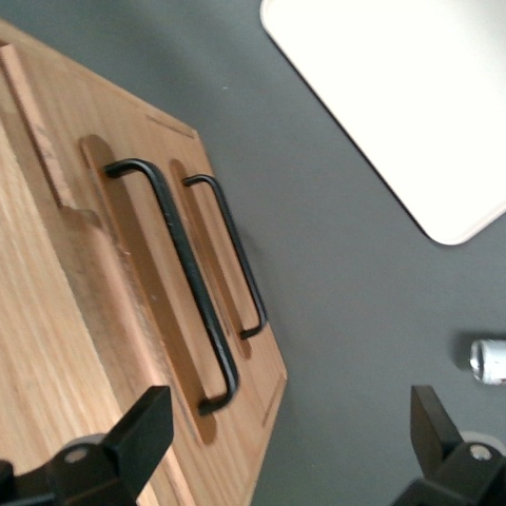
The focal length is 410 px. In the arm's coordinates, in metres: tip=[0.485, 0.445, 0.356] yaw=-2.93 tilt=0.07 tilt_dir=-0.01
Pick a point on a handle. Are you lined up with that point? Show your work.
Handle: pixel (116, 169)
Going straight down, the gripper lands at: (324, 262)
Error right in the picture: about -0.111 m
Error up in the picture: about 0.096 m
Picture right, in the arm's axes = (cos(yaw), sin(yaw)) = (cos(-2.93), sin(-2.93)) = (-0.978, -0.210)
Picture up, in the arm's axes = (-sin(yaw), cos(yaw)) = (0.210, -0.978)
Move = error right * picture right + error up * picture up = -0.111 * (-0.978, -0.210) + 0.096 * (0.210, -0.978) = (0.129, -0.071) m
Goal = tip + move = (0.485, 0.445) + (0.129, -0.071) = (0.614, 0.374) m
Distance to move = sqrt(0.129^2 + (-0.071)^2) = 0.147 m
Lined up (within 0.02 m)? 0.147 >= 0.02, so no
